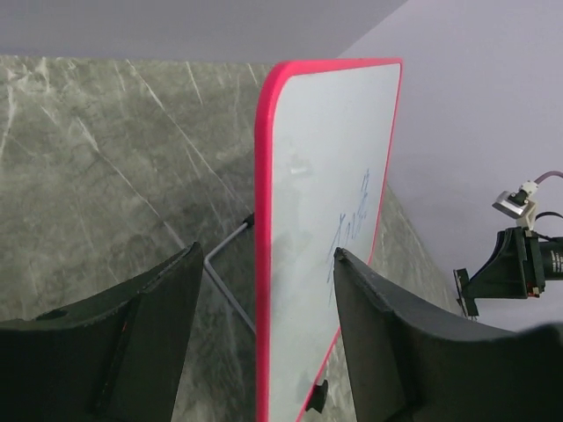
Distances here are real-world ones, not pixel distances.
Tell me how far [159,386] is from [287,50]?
61.4 cm

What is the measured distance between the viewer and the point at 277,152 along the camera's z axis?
14.3 centimetres

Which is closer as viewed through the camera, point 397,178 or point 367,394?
point 367,394

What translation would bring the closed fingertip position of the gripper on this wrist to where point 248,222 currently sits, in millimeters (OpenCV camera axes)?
(-29, -7, 236)

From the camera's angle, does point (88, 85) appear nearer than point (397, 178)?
Yes

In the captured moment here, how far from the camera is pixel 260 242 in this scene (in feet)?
0.50

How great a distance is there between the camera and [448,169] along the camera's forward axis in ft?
2.71

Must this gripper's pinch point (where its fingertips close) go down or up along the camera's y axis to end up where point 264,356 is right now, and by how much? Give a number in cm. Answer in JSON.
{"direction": "down", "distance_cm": 5.8}

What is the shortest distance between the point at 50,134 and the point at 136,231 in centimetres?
9.6

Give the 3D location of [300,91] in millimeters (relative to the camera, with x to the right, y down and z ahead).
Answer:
(9, -53, 150)

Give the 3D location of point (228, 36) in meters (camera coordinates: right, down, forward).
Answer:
(-0.067, -0.227, 0.440)

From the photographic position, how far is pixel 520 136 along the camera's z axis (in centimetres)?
74.1

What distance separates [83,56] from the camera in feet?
1.02

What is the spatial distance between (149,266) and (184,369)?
0.08m

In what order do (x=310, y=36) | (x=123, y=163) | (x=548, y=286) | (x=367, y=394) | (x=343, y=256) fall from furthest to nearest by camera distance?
(x=548, y=286), (x=310, y=36), (x=123, y=163), (x=343, y=256), (x=367, y=394)

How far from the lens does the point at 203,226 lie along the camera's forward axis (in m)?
0.34

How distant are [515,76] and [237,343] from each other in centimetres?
77.6

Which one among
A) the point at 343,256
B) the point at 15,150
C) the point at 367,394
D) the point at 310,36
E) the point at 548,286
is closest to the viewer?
the point at 367,394

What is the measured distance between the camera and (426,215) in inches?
34.94

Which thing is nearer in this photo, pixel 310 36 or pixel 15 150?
pixel 15 150

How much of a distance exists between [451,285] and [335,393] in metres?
0.65

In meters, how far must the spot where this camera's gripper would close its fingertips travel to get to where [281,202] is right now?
0.03

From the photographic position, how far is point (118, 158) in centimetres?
29.3

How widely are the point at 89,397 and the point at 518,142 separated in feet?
2.95

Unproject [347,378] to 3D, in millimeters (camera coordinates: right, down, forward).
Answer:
(79, 194, 402)

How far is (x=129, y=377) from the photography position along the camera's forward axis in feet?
0.27

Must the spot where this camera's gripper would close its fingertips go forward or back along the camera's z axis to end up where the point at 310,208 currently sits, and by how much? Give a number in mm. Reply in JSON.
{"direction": "forward", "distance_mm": 50}
